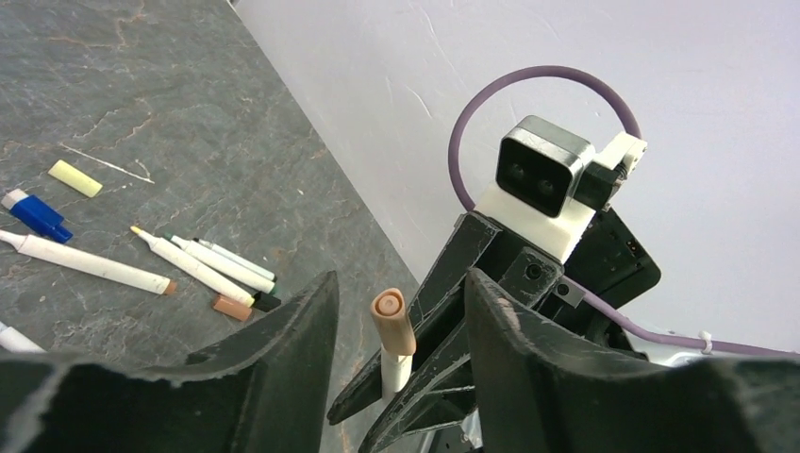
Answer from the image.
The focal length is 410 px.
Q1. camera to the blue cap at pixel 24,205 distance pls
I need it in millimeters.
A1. 253 millimeters

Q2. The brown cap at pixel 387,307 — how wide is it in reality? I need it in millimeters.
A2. 12 millimeters

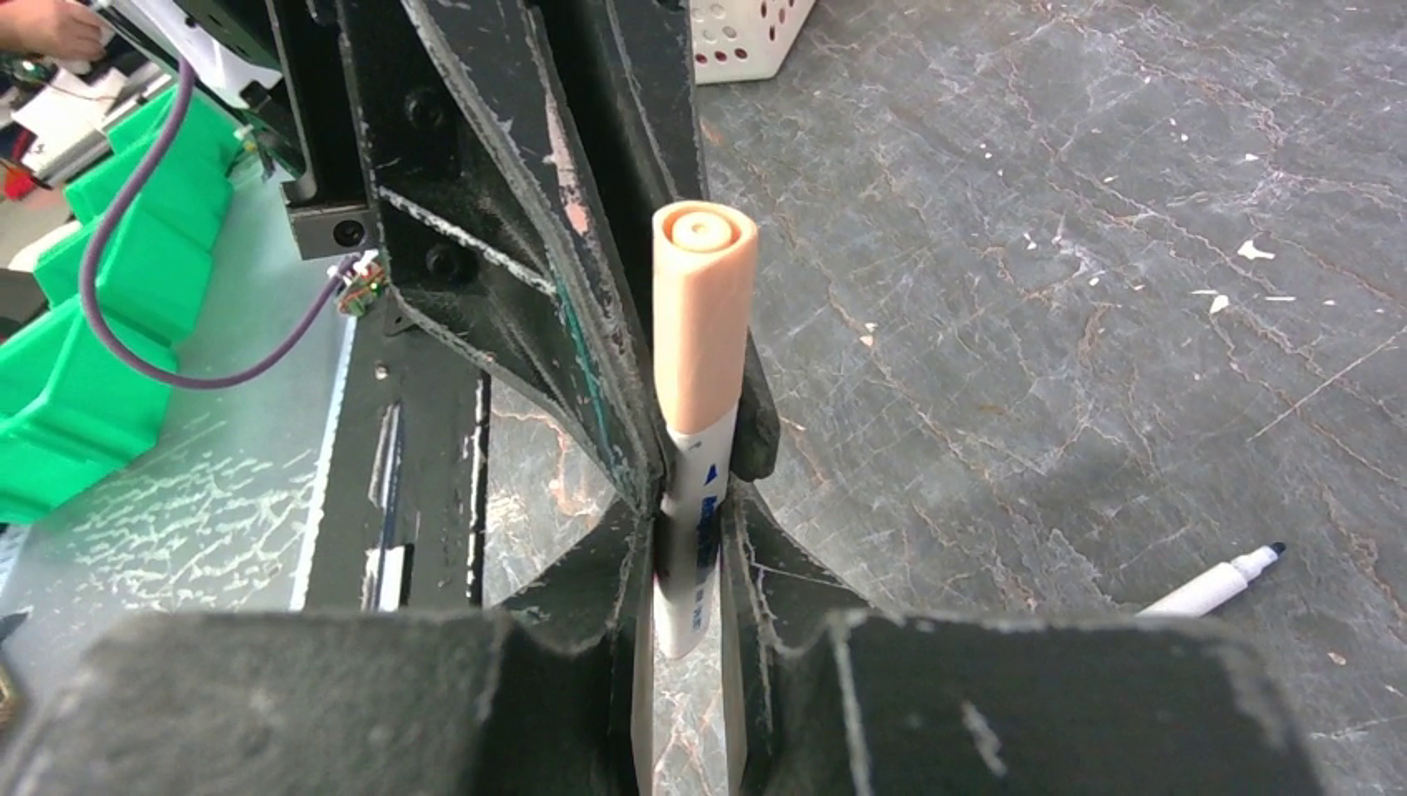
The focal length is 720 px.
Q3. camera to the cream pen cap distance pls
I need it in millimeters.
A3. 81 millimeters

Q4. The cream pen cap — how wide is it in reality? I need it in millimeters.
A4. 11 millimeters

